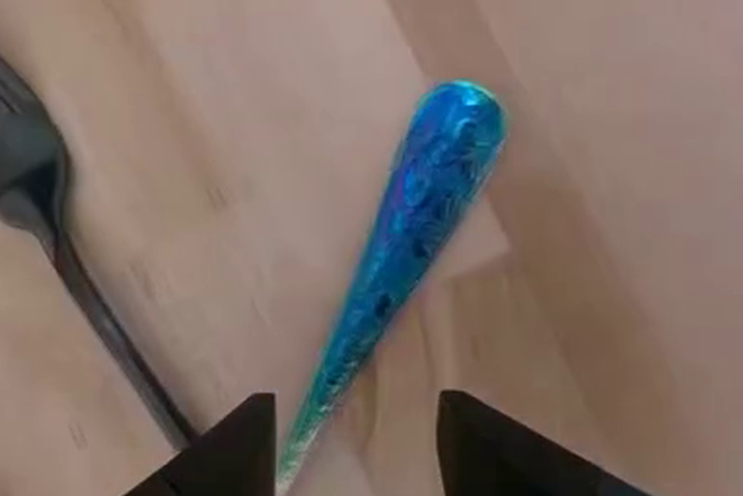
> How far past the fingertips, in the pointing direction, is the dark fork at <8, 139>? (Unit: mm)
Close to 46 millimeters.
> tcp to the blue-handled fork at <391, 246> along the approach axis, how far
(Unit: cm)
The blue-handled fork at <391, 246> is 1.9 centimeters ahead.
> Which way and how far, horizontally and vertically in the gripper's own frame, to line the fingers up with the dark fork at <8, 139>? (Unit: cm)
You'd move 7.6 centimeters to the left and 4.2 centimeters up.
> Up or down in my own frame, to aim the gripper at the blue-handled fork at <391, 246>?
Move up.
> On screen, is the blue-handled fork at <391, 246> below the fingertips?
No.
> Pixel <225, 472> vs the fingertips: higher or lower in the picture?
Pixel <225, 472> is lower in the picture.
